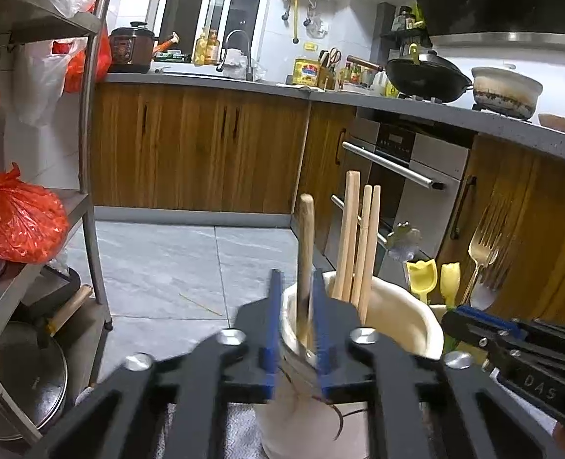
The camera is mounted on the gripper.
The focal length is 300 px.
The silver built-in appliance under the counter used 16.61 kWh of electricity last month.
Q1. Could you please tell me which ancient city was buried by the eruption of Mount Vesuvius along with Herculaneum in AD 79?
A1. Pompeii

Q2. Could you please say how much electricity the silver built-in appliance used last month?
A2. 16.61 kWh

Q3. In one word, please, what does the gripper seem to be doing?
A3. Grasping

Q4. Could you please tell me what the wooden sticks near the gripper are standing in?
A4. In a cream container

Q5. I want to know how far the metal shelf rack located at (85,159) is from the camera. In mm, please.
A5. 617

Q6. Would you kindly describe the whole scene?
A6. This is a kitchen with brown wood-grain cabinets, a grey countertop and a grey tiled floor. In front, a black gripper is at a cream container holding wooden sticks, with forks and yellow utensils to the right. A metal shelf with a red plastic bag and cookware stands on the left.

